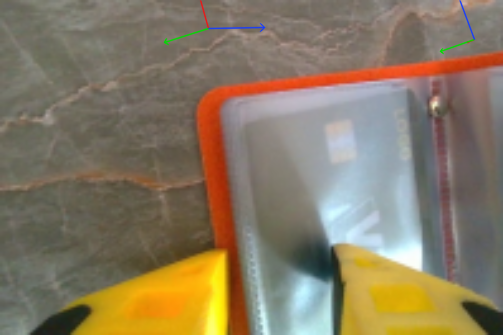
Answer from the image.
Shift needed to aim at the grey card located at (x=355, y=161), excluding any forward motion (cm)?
right 2.0, then up 2.2

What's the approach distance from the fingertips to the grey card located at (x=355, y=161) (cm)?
1.7

